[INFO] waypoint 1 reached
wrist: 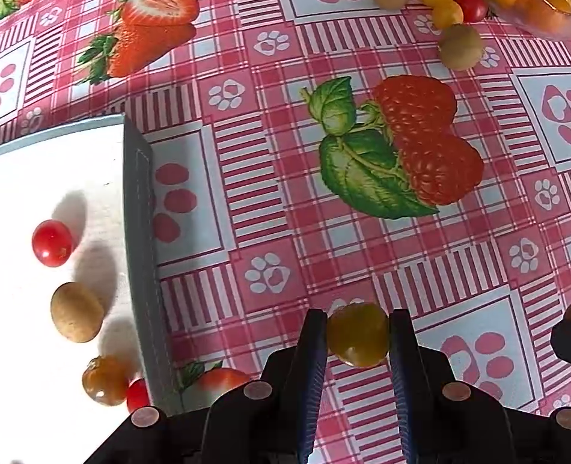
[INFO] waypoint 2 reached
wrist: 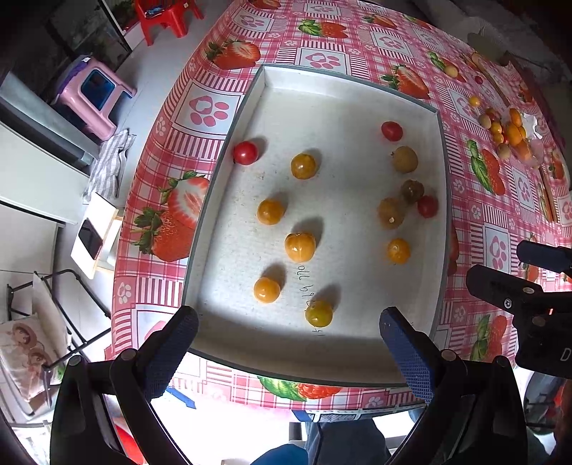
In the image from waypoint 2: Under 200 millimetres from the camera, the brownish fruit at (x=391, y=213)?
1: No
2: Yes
2
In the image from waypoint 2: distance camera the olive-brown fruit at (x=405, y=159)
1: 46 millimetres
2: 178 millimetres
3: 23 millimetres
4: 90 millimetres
2
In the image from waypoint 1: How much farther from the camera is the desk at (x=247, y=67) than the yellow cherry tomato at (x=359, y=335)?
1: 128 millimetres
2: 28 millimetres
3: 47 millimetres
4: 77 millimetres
4
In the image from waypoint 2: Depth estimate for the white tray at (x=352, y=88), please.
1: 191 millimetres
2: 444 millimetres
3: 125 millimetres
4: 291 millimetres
1
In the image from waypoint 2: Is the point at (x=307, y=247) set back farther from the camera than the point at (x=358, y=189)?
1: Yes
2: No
2
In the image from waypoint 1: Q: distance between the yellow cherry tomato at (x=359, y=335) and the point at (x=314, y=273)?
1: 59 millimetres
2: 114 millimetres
1
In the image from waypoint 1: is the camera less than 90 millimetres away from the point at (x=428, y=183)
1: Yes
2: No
2
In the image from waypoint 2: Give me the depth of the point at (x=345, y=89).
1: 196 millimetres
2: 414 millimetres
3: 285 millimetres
1
